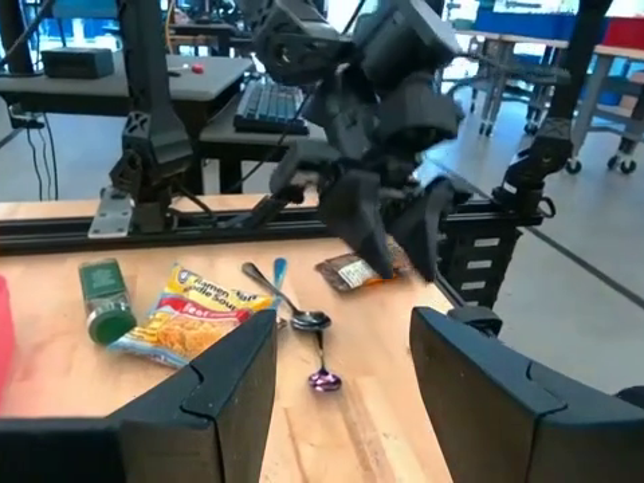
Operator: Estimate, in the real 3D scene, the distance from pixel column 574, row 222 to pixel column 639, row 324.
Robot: 1.11 meters.
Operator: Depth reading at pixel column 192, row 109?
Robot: 0.87 meters.
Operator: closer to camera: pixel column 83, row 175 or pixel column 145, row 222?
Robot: Pixel column 145, row 222.
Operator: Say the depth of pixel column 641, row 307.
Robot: 2.10 meters.
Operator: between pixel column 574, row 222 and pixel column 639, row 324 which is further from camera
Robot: Pixel column 574, row 222.
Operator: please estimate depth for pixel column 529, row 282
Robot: 2.23 meters.
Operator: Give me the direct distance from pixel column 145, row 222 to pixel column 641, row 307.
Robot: 2.33 meters.
